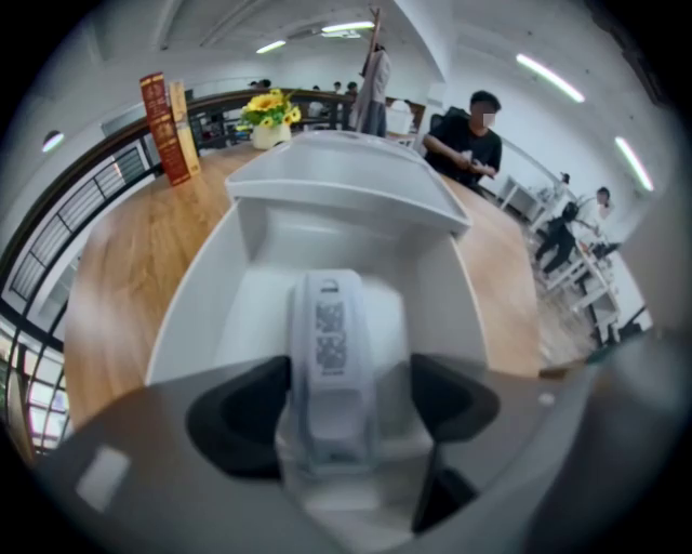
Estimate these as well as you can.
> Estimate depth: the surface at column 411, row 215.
~4.0 in
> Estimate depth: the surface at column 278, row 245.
~6.0 in
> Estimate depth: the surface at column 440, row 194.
~5.5 in
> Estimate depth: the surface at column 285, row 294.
~5.0 in
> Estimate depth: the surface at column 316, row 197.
~3.8 in
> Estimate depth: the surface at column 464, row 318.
~3.3 in
